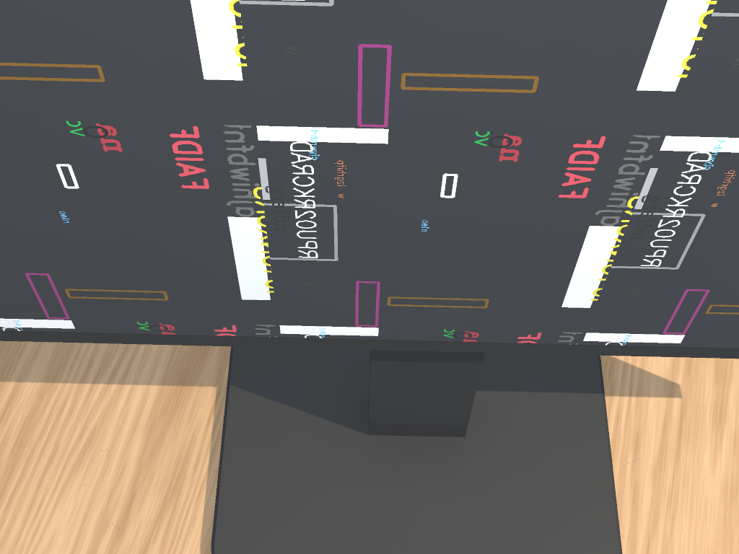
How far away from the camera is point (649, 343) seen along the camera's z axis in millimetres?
470

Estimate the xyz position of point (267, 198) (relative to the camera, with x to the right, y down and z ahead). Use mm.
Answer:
(-37, -29, 381)

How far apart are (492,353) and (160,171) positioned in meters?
0.301

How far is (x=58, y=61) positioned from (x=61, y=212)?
83mm

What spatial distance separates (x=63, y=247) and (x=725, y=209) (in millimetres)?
253

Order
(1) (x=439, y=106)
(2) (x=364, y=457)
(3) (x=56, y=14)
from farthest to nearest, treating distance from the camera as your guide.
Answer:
(2) (x=364, y=457) → (1) (x=439, y=106) → (3) (x=56, y=14)

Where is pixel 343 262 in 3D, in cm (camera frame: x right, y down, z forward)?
(-1.1, -0.6, 41.7)

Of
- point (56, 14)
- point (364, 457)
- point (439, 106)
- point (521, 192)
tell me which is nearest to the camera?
point (56, 14)

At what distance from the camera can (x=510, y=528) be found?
22.12 inches

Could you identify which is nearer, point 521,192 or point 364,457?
point 521,192

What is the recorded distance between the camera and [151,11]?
303 mm

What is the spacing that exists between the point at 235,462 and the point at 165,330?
0.137m

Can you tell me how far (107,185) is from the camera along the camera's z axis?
0.376m

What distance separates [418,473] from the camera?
57.7 centimetres

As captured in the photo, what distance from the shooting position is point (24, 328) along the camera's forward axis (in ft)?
1.538

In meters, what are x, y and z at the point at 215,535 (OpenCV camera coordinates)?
(-0.082, 0.138, 0.557)

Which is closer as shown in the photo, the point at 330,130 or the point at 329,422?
the point at 330,130

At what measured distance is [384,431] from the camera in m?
0.584

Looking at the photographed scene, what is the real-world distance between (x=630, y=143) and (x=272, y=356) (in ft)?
1.033

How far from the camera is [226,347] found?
2.060ft

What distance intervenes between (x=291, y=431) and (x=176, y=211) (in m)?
0.231

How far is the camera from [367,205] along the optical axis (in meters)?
0.384
